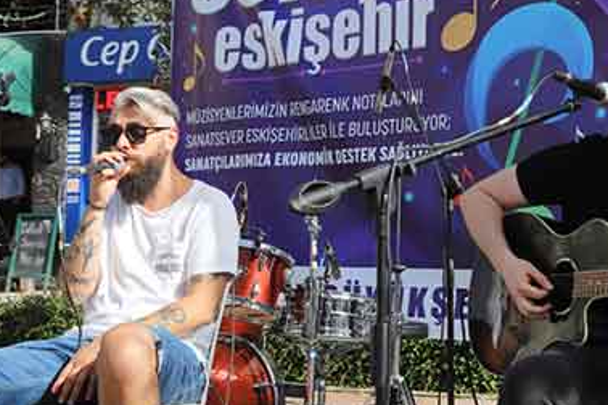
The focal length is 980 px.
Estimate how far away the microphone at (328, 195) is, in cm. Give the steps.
Edges: (299, 213), (354, 179)
Real span across the line of sight: about 16.2 cm
Span in pixels = sqrt((354 - 299)^2 + (213 - 179)^2) = 65 px
Distance from the camera = focal length * real span / span in pixels = 980 * 16.2 / 65 = 244.2 cm
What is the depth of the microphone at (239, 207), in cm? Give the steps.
Edges: (243, 181), (243, 233)
Real span across the line of sight: about 28.1 cm
Span in pixels = 233 - 181 = 52 px
Distance from the camera = focal length * real span / span in pixels = 980 * 28.1 / 52 = 529.6 cm
